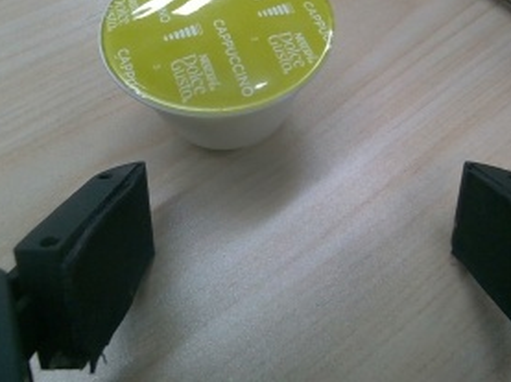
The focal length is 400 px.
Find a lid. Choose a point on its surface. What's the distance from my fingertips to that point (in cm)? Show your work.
Where the fingertips would meet: at (298, 187), depth ≈ 11.4 cm
Lid: at (218, 24), depth ≈ 9.3 cm
Ahead = object depth - fingertip depth = 9.3 - 11.4 = -2.1 cm
Right of the fingertips ≈ -2.0 cm
Down from the fingertips ≈ -3.9 cm
Distance = sqrt(ahead^2 + right^2 + down^2) = sqrt((-2.1)^2 + (-2.0)^2 + (-3.9)^2) = 4.9 cm
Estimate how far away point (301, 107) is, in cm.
12.9
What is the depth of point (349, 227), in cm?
10.9
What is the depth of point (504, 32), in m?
0.146
